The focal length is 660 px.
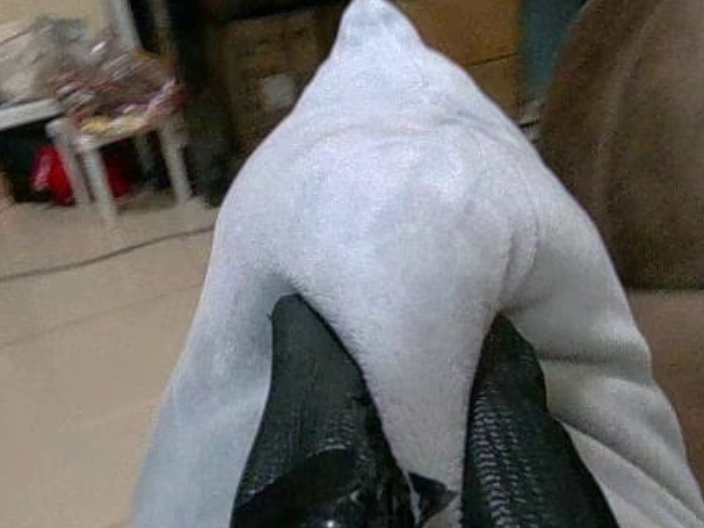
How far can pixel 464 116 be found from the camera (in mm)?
150

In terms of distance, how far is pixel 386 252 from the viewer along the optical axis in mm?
72

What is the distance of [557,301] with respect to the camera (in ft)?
0.334

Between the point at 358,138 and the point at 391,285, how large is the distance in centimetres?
3.6

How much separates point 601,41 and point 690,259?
0.197 m

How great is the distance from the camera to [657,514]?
110 millimetres

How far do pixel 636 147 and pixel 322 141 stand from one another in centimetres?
49.6

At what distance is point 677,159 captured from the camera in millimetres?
537

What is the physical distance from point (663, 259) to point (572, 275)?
51.9 cm

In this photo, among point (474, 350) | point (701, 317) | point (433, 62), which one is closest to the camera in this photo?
point (474, 350)

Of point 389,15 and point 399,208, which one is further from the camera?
point 389,15

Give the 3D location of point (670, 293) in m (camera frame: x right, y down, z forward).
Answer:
(0.269, 0.025, 0.563)

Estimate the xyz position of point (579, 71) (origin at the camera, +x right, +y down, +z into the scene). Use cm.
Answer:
(18.9, -16.0, 55.4)

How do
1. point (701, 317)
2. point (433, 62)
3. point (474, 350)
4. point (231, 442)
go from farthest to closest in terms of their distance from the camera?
1. point (701, 317)
2. point (433, 62)
3. point (231, 442)
4. point (474, 350)

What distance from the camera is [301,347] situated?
2.73 inches

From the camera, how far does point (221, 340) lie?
108 millimetres

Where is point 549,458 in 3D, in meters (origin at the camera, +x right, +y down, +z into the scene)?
(0.018, 0.018, 0.060)

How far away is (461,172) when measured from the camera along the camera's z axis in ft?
0.281

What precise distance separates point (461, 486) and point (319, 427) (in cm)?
1.5

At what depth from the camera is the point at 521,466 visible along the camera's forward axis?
0.059m

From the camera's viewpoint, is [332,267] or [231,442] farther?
[231,442]

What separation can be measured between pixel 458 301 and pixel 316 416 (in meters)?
0.020

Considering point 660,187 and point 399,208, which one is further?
point 660,187
